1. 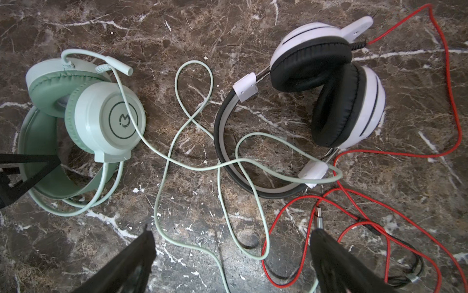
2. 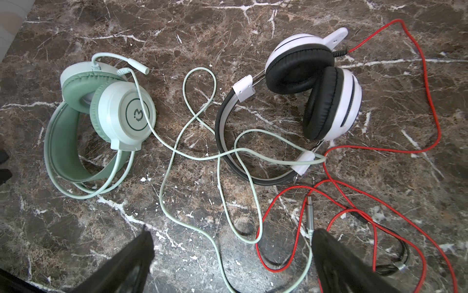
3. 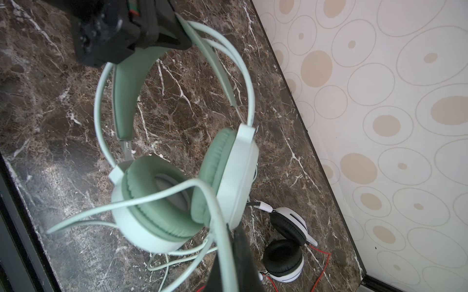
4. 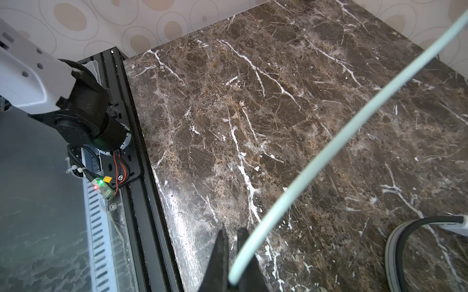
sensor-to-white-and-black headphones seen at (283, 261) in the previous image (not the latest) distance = 14.9 in
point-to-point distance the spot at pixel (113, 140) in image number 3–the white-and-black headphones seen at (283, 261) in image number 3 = 17.9 in
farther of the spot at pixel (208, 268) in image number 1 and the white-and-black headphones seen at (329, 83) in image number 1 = The spot at pixel (208, 268) in image number 1
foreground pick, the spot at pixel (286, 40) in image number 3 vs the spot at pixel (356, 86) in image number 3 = The spot at pixel (356, 86) in image number 3
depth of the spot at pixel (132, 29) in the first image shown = 12.9 in
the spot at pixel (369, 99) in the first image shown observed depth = 6.6 in
